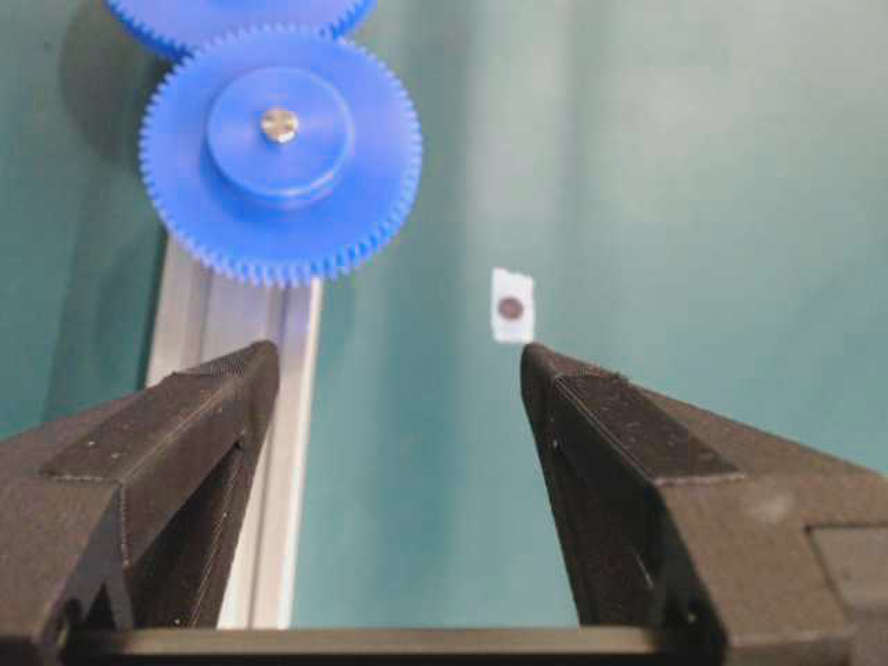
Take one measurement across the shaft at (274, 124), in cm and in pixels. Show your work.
Actual size ≈ 1.3 cm
Edges: (260, 121), (297, 130)
Apparent size = √((297 − 260)² + (130 − 121)²) = 38 px
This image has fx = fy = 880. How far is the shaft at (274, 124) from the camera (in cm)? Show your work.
Distance from the camera = focal length × actual size ÷ apparent size = 880 × 1.3 ÷ 38 = 30.1 cm
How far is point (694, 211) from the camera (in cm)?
39.5
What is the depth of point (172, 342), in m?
0.35
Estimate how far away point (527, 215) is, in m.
0.39
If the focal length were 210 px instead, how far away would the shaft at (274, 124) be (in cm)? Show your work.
Distance from the camera = focal length × actual size ÷ apparent size = 210 × 1.3 ÷ 38 = 7.2 cm
